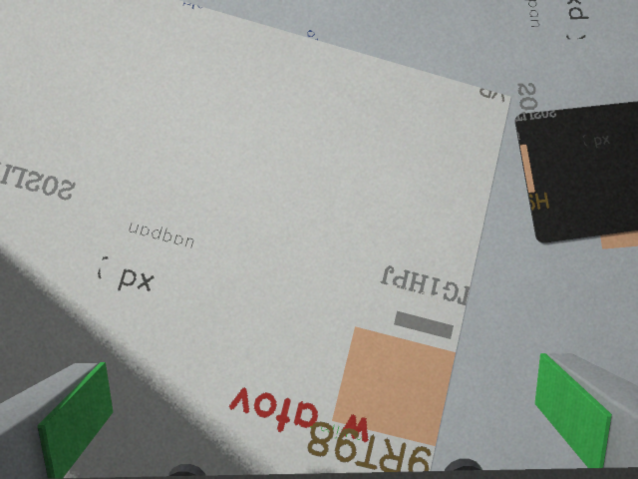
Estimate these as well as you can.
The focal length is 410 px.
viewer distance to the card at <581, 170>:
16.9 centimetres
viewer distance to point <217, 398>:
15.1 centimetres
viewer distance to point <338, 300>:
15.7 centimetres
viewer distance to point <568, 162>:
16.9 centimetres
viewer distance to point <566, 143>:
17.0 centimetres
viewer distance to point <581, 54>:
17.5 centimetres
